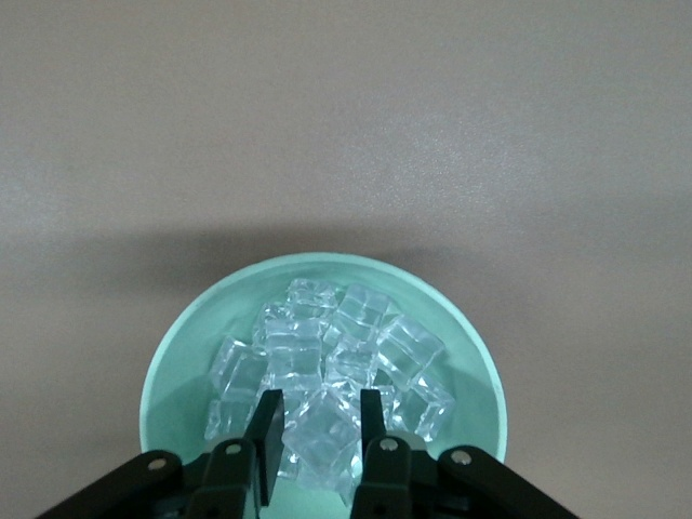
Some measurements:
Q1. Would you say the ice at [407, 348] is wider than 0.045 meters? Answer yes or no.
A1. No.

